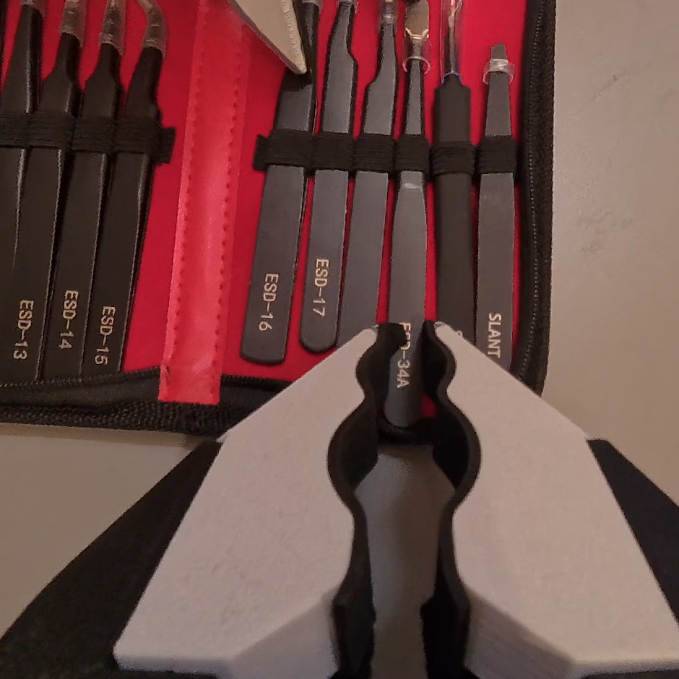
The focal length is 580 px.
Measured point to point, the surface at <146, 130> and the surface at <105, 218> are 26 mm apart.
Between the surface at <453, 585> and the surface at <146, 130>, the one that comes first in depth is the surface at <453, 585>.
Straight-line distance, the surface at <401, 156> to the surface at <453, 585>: 124 mm.
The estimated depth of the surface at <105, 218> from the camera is 169 mm.
